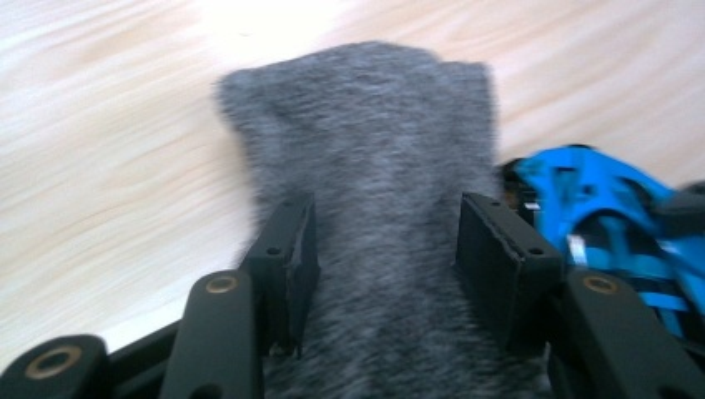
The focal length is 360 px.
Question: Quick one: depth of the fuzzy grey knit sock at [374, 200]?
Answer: Somewhere near 9.9 centimetres.

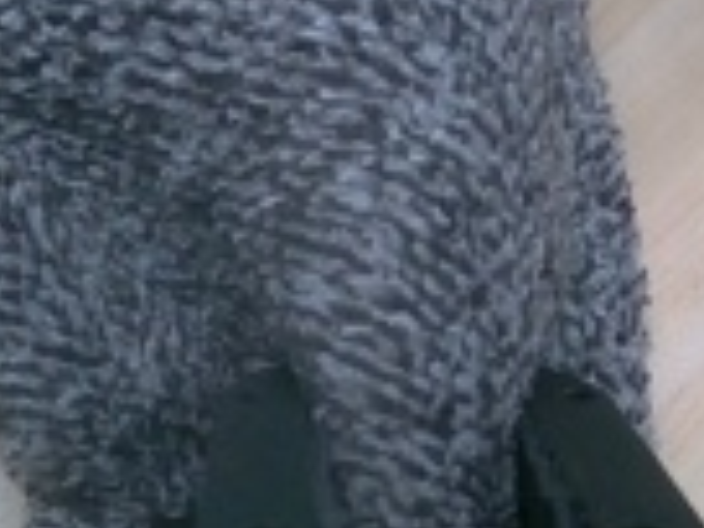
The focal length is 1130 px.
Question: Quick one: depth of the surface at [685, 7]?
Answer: Somewhere near 19.4 centimetres.

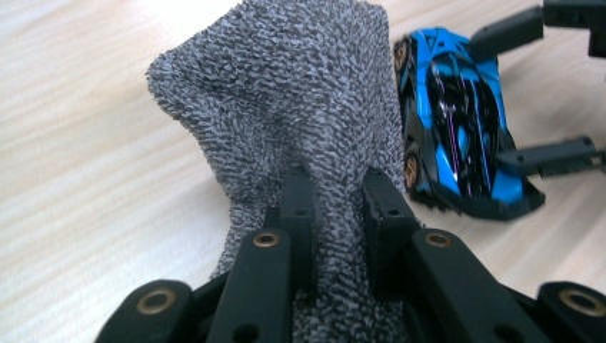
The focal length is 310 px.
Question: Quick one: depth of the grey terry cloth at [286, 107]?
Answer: Somewhere near 9.0 centimetres.

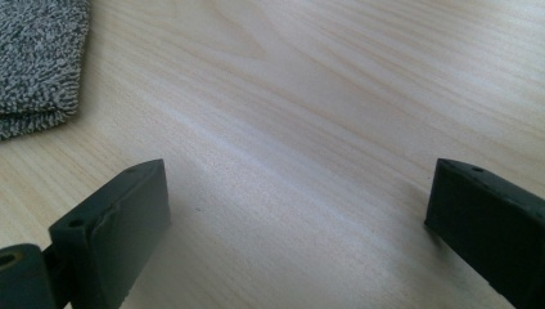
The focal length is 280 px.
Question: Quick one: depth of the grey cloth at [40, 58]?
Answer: Somewhere near 12.2 centimetres.

